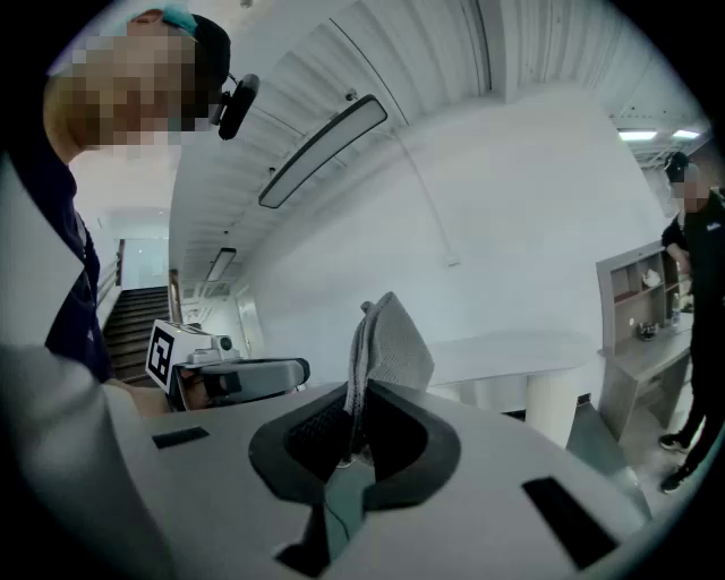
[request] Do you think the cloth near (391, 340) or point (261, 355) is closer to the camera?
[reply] I'd say the cloth near (391, 340).
